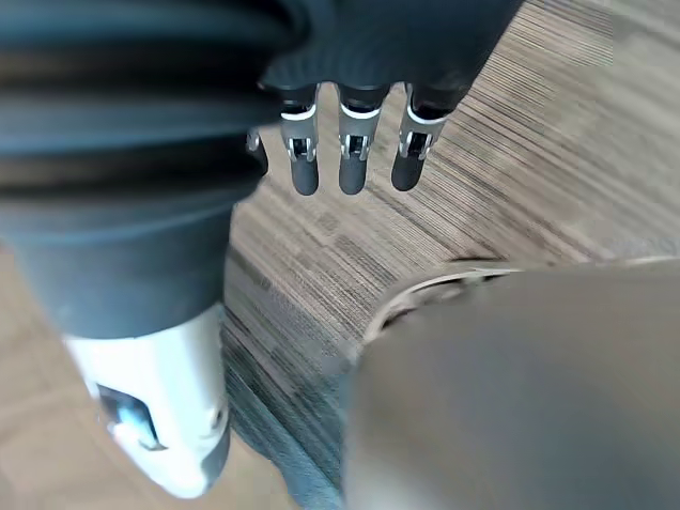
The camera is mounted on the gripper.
deeper object, the surface at (x=306, y=50) vs the surface at (x=621, y=427) = the surface at (x=621, y=427)
the surface at (x=386, y=64)-to-surface at (x=196, y=444) depth gap = 33 mm
the surface at (x=137, y=419) behind the surface at (x=257, y=111) (depth) = 31 mm
camera range to the surface at (x=676, y=161) = 484 mm
d(the surface at (x=676, y=161), the surface at (x=621, y=427)) = 553 mm
the surface at (x=306, y=50) / the surface at (x=137, y=419) distance = 111 mm
